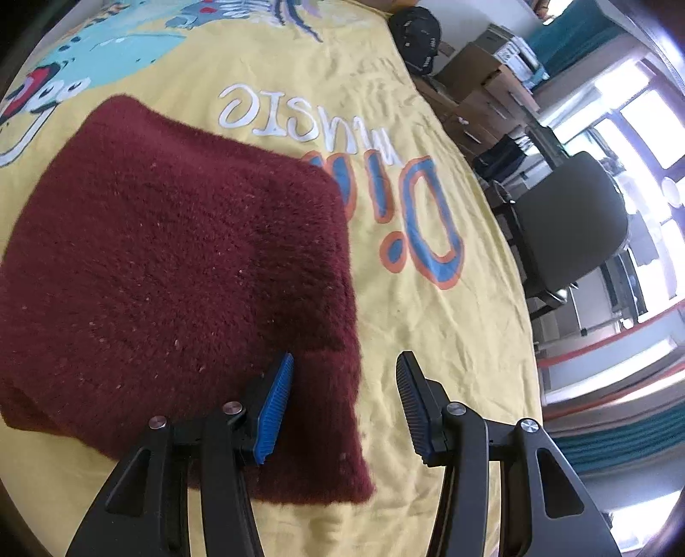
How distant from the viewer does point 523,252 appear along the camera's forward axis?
813 mm

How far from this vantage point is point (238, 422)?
70 mm

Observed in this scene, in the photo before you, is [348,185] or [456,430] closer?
[456,430]

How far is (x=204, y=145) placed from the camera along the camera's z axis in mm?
166

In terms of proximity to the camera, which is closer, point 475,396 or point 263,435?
point 263,435

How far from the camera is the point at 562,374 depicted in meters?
1.284

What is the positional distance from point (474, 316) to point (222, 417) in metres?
0.315

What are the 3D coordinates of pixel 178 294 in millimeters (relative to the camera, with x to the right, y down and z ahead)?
(-86, 4, 117)

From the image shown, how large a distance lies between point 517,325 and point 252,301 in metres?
0.422

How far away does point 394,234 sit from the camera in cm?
27.9

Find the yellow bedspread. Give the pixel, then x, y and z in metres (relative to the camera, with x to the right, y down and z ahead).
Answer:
(428,334), at (0.086, 0.048, 0.254)

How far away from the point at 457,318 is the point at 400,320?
0.094m

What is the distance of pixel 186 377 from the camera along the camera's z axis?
0.108 meters

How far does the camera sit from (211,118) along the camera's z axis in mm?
223

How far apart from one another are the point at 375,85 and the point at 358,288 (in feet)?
1.739

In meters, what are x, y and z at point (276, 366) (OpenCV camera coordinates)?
(-0.028, 0.033, 0.104)

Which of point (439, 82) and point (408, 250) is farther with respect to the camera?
point (439, 82)

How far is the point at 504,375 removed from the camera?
30.7 centimetres
